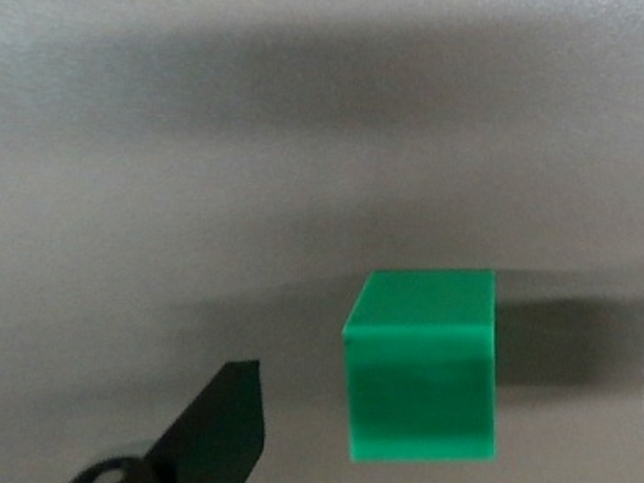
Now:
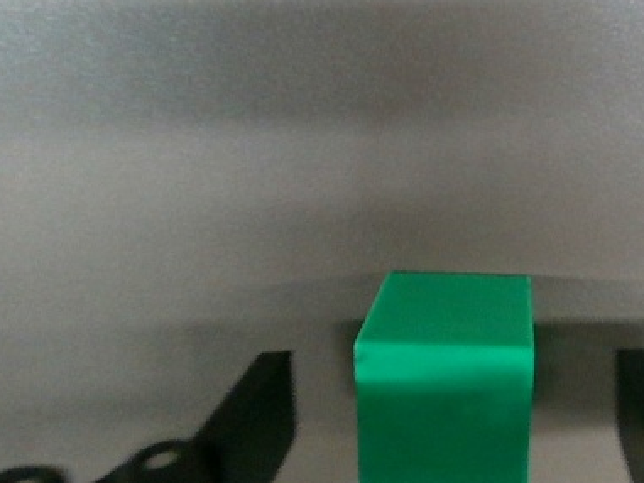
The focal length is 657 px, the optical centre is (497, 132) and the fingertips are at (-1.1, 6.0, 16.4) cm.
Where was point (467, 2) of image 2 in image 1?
[456, 27]
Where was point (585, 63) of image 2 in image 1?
[570, 76]
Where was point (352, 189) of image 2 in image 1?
[343, 198]
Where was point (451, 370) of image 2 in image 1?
[431, 346]
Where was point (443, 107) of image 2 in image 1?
[429, 122]
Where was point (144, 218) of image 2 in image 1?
[155, 233]
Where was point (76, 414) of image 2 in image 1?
[95, 398]
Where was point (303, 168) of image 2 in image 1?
[296, 182]
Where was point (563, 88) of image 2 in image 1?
[548, 99]
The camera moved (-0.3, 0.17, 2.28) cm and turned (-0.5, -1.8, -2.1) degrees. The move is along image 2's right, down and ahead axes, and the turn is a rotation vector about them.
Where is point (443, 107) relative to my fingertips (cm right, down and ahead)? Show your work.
Same point in image 1: (429, 122)
Lens distortion: small
Without the rotation = (429, 122) rotated by (0.5, 1.8, 2.1) degrees = (450, 114)
Shift in x = 450 - 443 = 7 px, too small to triangulate
Estimated depth ≈ 15.0 cm
Right of the camera = (x - centre x) · depth / focal length = (443 - 497) · 15.0 / 657 = -1.2 cm
Down from the camera = (y - centre y) · depth / focal length = (107 - 132) · 15.0 / 657 = -0.6 cm
From the fingertips = (right, down, depth) - fingertips = (-1.2, -0.6, 15.0) - (-1.1, 6.0, 16.4) = (-0.1, -6.6, -1.4) cm
Between the fingers? no
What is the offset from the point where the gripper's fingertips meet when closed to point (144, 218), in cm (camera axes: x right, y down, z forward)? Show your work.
Same point in image 1: (155, 233)
Lens distortion: small
Without the rotation = (155, 233) rotated by (0.5, 1.8, 2.1) degrees = (178, 214)
Shift in x = 178 - 144 = 34 px
Pixels from centre = 178 - 497 = -319 px
Depth = (focal length · move right - pixels from centre · move ahead) / shift = (657 · (-0.3) - (-319) · 2.28) / 34 = (-197.1 - (-727.32)) / 34 = 530.22 / 34 = 15.6 cm
Right of the camera = (x - centre x) · depth / focal length = (144 - 497) · 15.6 / 657 = -8.4 cm
Down from the camera = (y - centre y) · depth / focal length = (218 - 132) · 15.6 / 657 = 2.0 cm
From the fingertips = (right, down, depth) - fingertips = (-8.4, 2.0, 15.6) - (-1.1, 6.0, 16.4) = (-7.3, -4.0, -0.8) cm
Between the fingers? no
